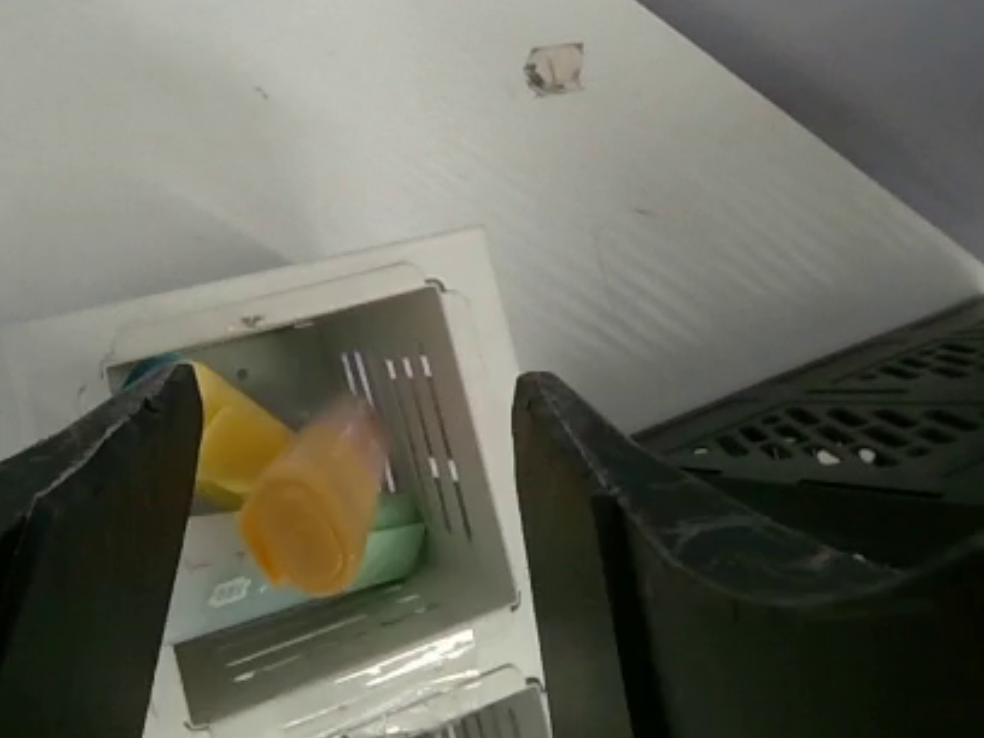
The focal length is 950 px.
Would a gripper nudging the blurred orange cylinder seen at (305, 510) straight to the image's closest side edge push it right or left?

left

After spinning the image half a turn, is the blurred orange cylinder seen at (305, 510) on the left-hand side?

no

